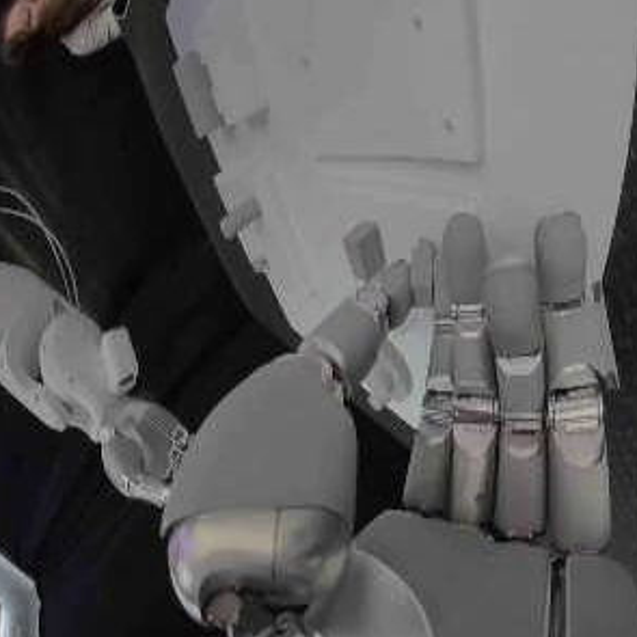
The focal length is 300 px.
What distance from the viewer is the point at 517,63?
0.063m

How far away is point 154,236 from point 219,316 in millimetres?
476

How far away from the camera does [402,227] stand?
0.438 feet

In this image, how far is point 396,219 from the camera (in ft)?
0.439

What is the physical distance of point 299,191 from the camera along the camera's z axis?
0.708 feet

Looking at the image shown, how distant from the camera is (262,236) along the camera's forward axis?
301 mm

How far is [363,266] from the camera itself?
0.150 m

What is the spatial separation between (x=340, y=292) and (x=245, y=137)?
140 mm

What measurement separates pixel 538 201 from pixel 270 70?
0.165 metres

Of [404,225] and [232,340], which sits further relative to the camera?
[232,340]

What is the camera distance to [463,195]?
105mm

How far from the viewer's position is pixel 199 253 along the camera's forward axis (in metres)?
1.317

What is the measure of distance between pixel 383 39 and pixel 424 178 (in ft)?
0.164

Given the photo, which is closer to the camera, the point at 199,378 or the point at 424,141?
the point at 424,141

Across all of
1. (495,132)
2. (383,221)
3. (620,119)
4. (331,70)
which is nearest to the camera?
(620,119)

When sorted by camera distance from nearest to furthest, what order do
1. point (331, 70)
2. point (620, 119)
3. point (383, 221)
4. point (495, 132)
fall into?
point (620, 119), point (495, 132), point (331, 70), point (383, 221)

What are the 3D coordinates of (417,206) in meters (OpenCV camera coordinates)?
(0.041, -0.040, 0.119)

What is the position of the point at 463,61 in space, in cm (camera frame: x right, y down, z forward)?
(4.0, -6.5, 7.1)

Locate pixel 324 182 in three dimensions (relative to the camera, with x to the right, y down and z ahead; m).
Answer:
(0.002, -0.067, 0.176)

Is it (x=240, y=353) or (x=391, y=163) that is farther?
(x=240, y=353)

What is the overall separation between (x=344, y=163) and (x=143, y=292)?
1.308m

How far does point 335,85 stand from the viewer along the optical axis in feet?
0.398

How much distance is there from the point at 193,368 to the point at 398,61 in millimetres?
1576
